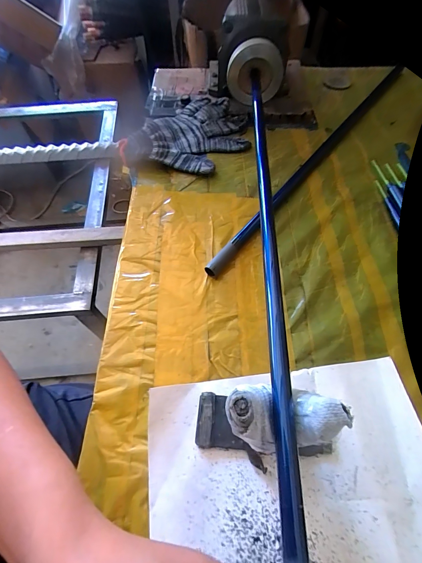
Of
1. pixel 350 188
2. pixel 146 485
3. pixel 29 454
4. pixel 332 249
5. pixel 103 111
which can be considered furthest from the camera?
pixel 103 111

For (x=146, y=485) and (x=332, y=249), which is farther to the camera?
(x=332, y=249)

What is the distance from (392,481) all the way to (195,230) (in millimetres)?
291

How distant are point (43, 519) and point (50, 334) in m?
1.000

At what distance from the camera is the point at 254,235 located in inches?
13.11

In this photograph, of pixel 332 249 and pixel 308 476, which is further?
pixel 332 249

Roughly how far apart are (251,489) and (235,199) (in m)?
0.299

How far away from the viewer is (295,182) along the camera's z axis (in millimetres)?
374

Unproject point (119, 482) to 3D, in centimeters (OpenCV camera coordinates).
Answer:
(-7.2, 15.8, 22.8)

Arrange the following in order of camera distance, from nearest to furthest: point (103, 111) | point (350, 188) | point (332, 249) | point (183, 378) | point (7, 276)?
point (183, 378)
point (332, 249)
point (350, 188)
point (103, 111)
point (7, 276)

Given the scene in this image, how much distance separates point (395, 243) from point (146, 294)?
287 mm

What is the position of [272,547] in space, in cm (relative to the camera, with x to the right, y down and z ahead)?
(4.4, 18.9, 20.6)

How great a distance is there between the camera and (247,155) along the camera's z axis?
40.2 centimetres

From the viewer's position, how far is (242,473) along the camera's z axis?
229 mm

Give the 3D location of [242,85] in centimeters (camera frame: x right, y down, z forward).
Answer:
(4.4, -27.3, 40.6)

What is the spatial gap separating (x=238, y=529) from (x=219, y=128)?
0.450 meters

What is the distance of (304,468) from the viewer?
23.1cm

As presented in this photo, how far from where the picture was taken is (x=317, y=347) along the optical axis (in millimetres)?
276

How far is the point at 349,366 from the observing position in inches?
10.57

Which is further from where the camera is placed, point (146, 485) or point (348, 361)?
point (348, 361)

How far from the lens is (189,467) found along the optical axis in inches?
9.12

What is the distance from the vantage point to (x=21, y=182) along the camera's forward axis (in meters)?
1.378

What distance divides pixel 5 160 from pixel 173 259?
706 mm
